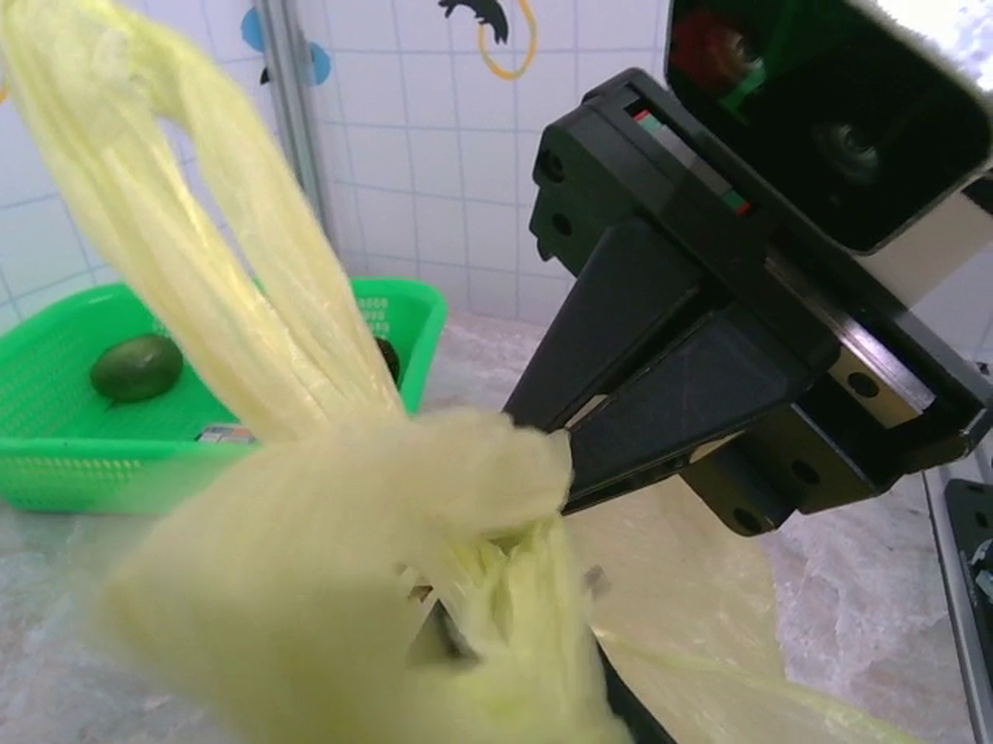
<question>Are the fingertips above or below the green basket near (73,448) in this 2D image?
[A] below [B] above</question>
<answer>A</answer>
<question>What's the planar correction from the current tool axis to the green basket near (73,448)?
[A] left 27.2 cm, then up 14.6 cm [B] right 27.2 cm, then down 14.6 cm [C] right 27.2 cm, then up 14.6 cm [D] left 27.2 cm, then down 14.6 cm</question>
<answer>D</answer>
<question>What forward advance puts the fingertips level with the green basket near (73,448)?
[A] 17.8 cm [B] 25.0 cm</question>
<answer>B</answer>
